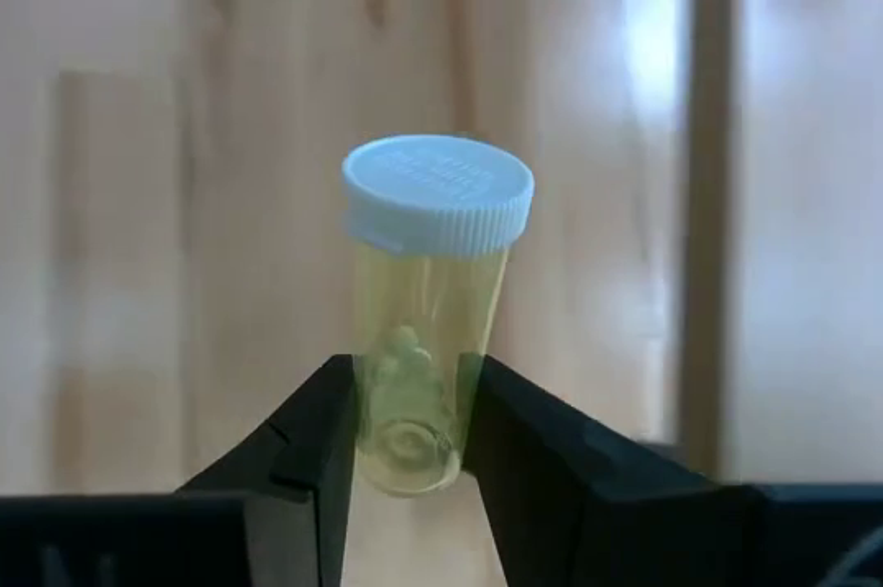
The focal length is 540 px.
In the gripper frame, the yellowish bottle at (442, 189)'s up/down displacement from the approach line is 0.044 m up.
